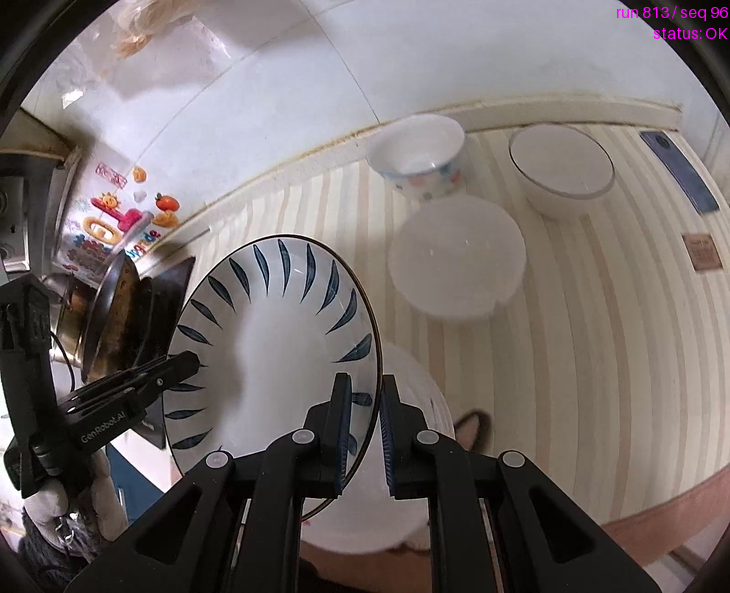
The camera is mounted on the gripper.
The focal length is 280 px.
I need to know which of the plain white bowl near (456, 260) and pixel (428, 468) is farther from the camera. the plain white bowl near (456, 260)
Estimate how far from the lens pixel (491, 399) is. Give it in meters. around 0.217 metres
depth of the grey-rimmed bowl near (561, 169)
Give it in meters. around 0.213 metres
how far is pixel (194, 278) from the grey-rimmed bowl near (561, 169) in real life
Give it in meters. around 0.619 metres
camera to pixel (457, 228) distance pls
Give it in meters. around 0.233 metres
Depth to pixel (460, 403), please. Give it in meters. around 0.227 metres
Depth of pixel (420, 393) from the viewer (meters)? around 0.204 metres
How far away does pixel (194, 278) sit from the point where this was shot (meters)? around 0.492 metres
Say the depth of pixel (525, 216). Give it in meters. around 0.252 metres
